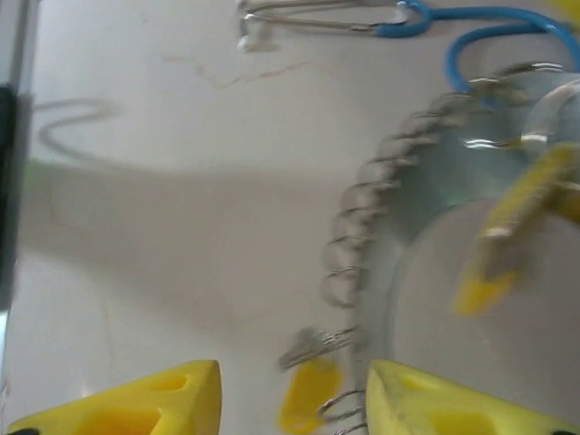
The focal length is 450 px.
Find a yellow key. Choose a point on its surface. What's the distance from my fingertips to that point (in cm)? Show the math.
Where the fingertips would meet: at (294, 383), depth ≈ 9.4 cm
Yellow key: at (317, 377), depth ≈ 23.2 cm
Forward = object depth − fingertip depth = 23.2 − 9.4 = 13.8 cm
Right of the fingertips ≈ 1.4 cm
Down from the fingertips ≈ 4.7 cm
Distance = √(forward² + right² + down²) = √(13.8² + 1.4² + 4.7²) = 14.6 cm
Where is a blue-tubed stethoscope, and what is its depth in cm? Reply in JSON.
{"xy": [420, 14], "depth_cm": 42.5}
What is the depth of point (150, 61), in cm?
39.5
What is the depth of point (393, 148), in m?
0.327
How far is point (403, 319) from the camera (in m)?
0.251
